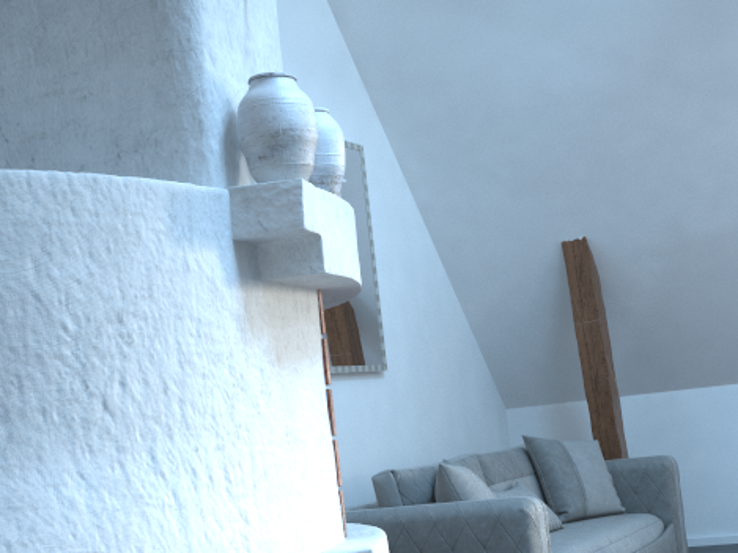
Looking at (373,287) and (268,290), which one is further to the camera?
(373,287)

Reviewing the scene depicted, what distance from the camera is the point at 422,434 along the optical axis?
766 cm

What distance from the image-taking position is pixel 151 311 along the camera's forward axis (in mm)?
3216

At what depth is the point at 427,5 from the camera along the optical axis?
7.20m

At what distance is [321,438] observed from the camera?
3.85 m

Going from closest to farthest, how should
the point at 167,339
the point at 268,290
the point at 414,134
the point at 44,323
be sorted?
the point at 44,323
the point at 167,339
the point at 268,290
the point at 414,134

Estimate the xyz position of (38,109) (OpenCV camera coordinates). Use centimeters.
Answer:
(-84, -42, 372)

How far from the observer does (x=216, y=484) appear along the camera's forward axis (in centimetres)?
326

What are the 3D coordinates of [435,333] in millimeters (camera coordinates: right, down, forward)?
(380, 325, 8000)

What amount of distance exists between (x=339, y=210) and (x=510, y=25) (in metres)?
3.61

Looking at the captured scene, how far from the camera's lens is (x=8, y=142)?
376cm

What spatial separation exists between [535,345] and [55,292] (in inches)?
222

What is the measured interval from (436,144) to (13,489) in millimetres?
5090

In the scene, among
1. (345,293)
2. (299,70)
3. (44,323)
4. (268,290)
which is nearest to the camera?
(44,323)

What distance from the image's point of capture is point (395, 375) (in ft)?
24.5

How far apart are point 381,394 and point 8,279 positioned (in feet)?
14.5

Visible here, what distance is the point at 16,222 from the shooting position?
3.02 metres

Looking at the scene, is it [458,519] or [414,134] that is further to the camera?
[414,134]

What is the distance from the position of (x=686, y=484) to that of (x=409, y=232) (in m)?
2.30

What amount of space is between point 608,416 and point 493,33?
7.44 feet

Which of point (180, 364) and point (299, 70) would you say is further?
point (299, 70)

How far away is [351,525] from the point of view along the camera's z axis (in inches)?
177

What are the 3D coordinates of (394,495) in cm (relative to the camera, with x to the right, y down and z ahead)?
(11, 93, 593)
